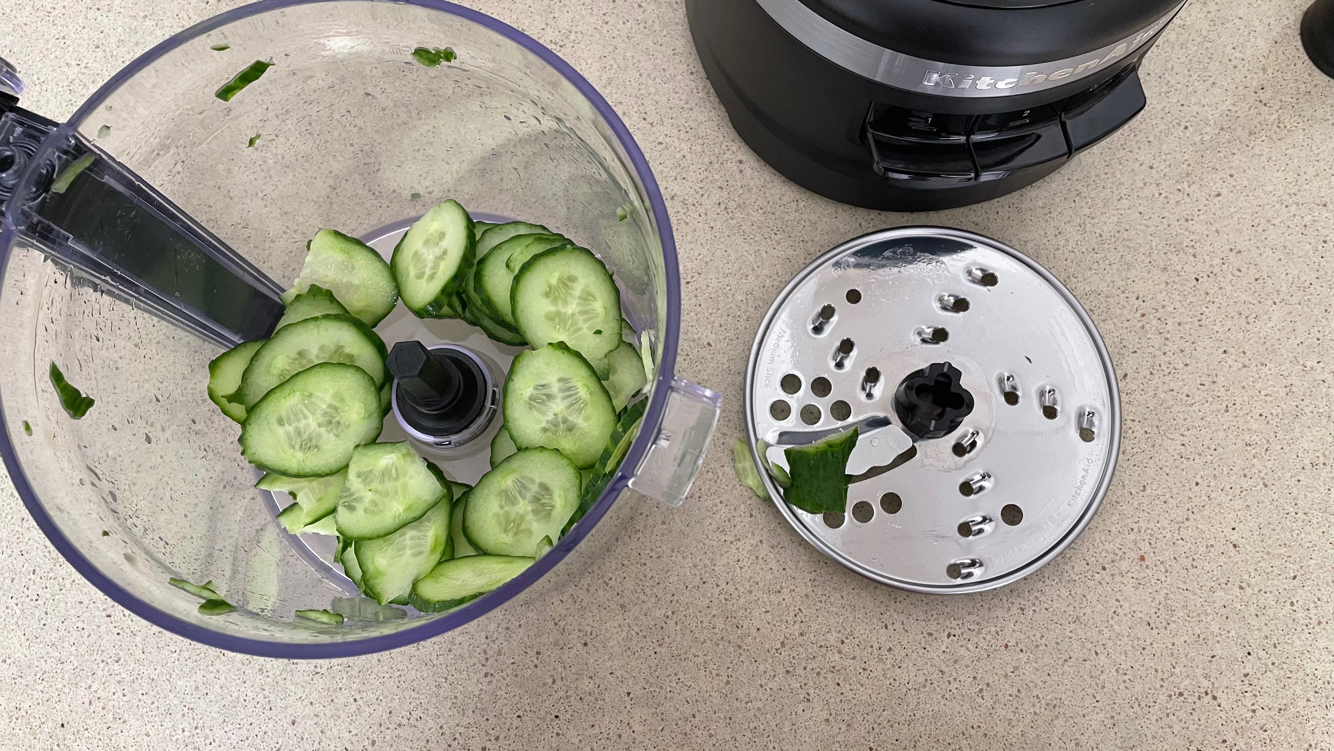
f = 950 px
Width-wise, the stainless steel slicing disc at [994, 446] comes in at 0.154 m.
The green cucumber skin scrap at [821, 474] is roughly 0.026 m across.
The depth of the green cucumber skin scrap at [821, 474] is 0.356 m.
